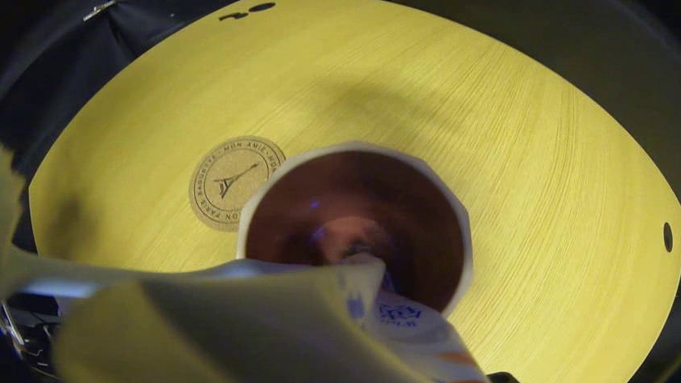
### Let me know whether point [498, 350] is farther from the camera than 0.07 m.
Yes.

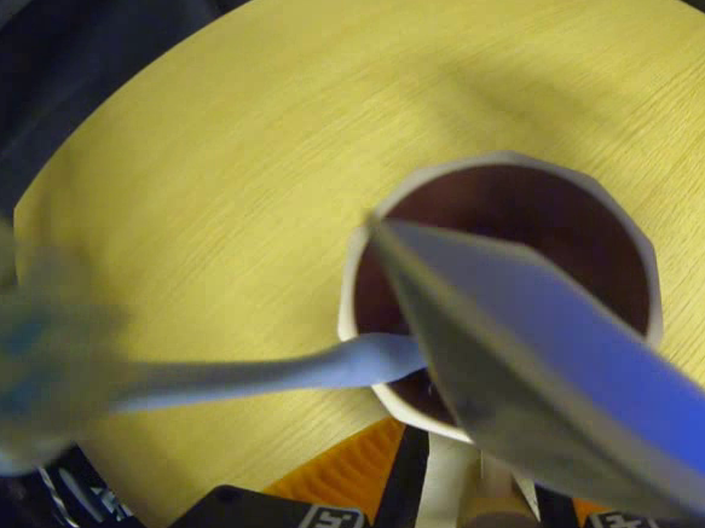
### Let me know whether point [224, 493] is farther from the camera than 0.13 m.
No.

